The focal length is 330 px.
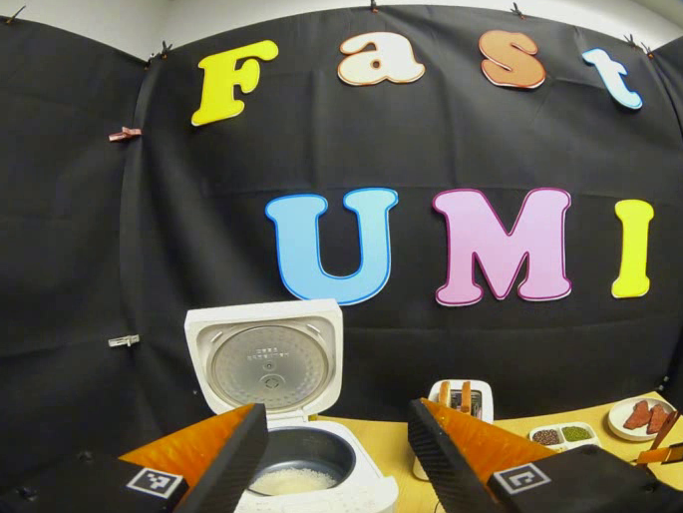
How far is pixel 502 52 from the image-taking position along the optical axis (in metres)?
0.640

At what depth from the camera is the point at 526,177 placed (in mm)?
667

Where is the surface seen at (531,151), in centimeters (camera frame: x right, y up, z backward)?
(48.1, 29.9, -65.8)

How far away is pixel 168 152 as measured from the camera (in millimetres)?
845

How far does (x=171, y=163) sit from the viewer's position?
84.4 centimetres

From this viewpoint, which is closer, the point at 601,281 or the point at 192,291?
the point at 601,281

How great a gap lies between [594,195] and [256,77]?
101.6cm

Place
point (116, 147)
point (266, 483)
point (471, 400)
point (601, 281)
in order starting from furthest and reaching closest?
point (116, 147) → point (601, 281) → point (471, 400) → point (266, 483)

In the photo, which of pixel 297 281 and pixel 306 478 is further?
pixel 297 281

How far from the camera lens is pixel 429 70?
0.699m

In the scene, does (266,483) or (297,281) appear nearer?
(266,483)

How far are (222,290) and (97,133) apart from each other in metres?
0.713

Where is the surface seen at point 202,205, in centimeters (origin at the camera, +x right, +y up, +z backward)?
(-39.5, 16.8, -83.9)

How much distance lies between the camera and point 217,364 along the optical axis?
17.34 inches

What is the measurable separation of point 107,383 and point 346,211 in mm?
911

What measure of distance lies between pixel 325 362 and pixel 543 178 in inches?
27.37

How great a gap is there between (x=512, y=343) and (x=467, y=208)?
401mm

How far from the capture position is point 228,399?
0.461 meters

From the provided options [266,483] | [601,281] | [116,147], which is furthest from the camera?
[116,147]

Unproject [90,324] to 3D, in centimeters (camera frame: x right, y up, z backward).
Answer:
(-72.1, -22.3, -68.8)

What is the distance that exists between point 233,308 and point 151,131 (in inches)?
33.70

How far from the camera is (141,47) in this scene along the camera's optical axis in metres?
0.797

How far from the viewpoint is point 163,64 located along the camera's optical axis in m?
0.848
